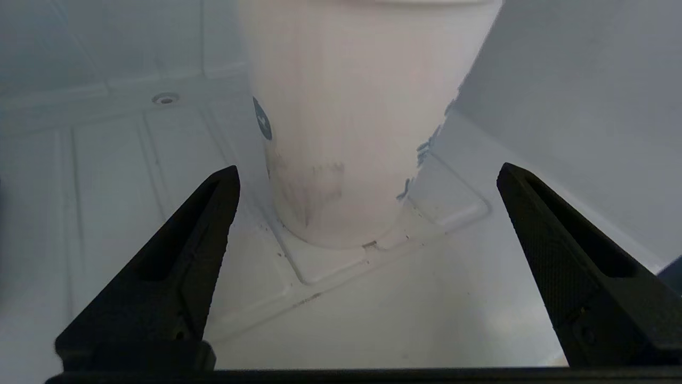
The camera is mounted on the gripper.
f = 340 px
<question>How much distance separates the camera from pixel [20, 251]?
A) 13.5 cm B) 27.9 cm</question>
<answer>A)</answer>
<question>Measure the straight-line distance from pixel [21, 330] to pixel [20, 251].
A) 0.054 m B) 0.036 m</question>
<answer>B)</answer>
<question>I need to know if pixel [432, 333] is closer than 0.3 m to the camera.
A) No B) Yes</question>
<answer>B)</answer>
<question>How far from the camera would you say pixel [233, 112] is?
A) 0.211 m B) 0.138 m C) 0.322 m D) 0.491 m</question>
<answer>A)</answer>
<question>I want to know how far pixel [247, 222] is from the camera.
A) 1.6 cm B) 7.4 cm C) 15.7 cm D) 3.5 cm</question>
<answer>C)</answer>
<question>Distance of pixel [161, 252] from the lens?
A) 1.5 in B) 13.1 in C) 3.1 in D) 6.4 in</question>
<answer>C)</answer>
